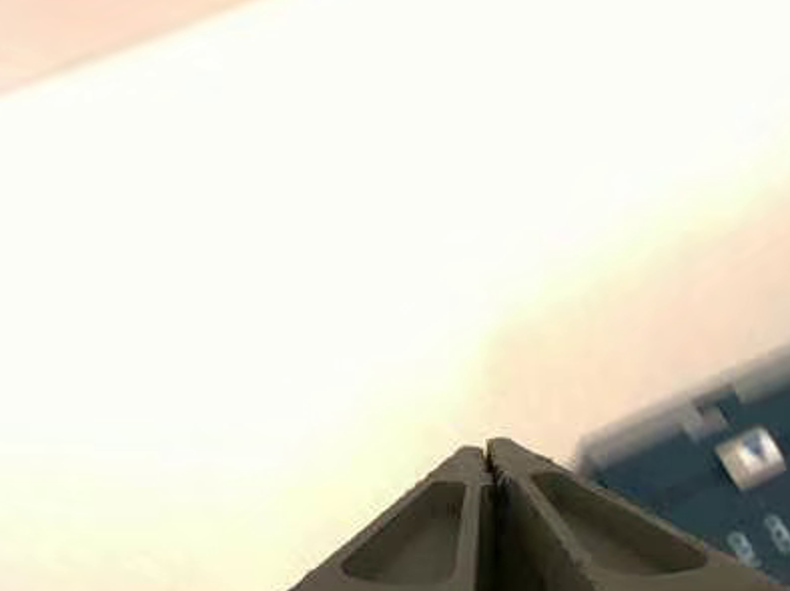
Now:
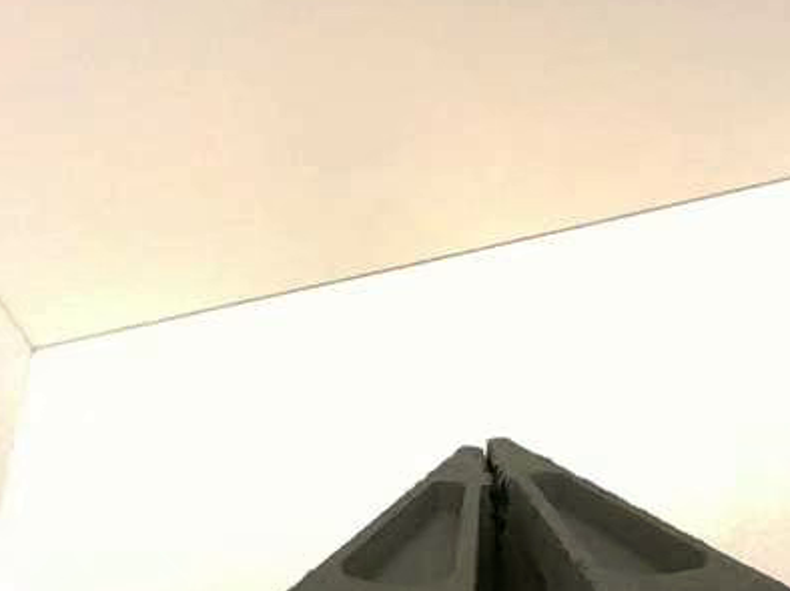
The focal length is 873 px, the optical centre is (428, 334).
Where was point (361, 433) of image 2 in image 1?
[98, 275]
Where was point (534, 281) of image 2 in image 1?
[271, 62]
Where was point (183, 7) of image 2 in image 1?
out of view
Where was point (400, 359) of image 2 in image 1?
[128, 178]
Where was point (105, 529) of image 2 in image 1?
out of view
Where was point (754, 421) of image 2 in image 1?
[518, 204]
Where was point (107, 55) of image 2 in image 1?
out of view
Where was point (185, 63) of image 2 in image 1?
out of view
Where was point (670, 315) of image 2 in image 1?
[425, 89]
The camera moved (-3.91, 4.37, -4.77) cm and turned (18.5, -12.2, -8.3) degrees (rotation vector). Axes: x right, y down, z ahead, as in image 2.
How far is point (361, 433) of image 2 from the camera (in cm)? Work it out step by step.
Match in image 1: (98, 275)
Lens distortion: small
Corrected for the turn = (98, 275) rotated by (-18.5, 12.2, 8.3) degrees = (284, 524)
Parallax in y = 524 - 433 = 91 px
Pixels from centre = 524 - 334 = 190 px
Depth = (focal length × move down - pixels from centre × move ahead) / parallax = (873 × 4.37 - 190 × (-4.77)) / 91 = (3815.01 - (-906.3)) / 91 = 4721.31 / 91 = 51.9 cm
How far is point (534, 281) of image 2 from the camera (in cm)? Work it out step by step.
Match in image 1: (271, 62)
Lens distortion: small
Corrected for the turn = (271, 62) rotated by (-18.5, 12.2, 8.3) degrees = (481, 348)
Parallax in y = 348 - 281 = 67 px
Pixels from centre = 348 - 334 = 14 px
Depth = (focal length × move down - pixels from centre × move ahead) / parallax = (873 × 4.37 - 14 × (-4.77)) / 67 = (3815.01 - (-66.78)) / 67 = 3881.79 / 67 = 57.9 cm
